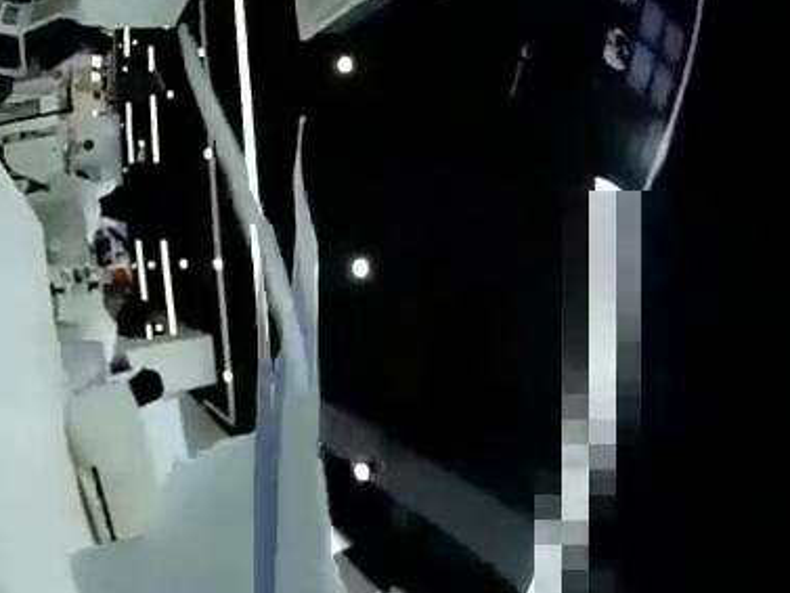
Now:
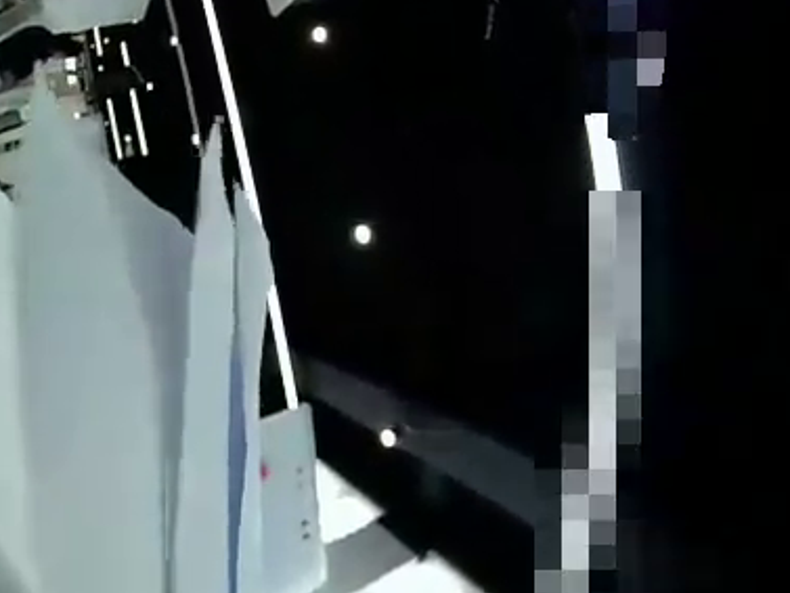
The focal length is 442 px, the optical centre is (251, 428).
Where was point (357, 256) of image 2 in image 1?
[352, 288]
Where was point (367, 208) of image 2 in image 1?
[367, 239]
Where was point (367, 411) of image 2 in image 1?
[345, 443]
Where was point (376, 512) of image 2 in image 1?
[342, 544]
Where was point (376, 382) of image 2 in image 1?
[357, 414]
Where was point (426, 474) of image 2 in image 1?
[396, 510]
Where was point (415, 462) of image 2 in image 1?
[387, 497]
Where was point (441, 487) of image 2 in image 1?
[409, 524]
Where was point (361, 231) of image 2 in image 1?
[359, 264]
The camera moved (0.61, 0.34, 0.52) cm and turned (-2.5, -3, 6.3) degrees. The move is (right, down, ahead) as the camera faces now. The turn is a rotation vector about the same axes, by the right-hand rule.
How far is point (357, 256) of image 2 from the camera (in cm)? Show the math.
Match in image 1: (352, 288)
Lens distortion: too large to triangulate
Depth by eye ≈ 324.5 cm
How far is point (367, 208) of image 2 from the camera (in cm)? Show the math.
Match in image 1: (367, 239)
Lens distortion: too large to triangulate
Depth by eye ≈ 290.3 cm
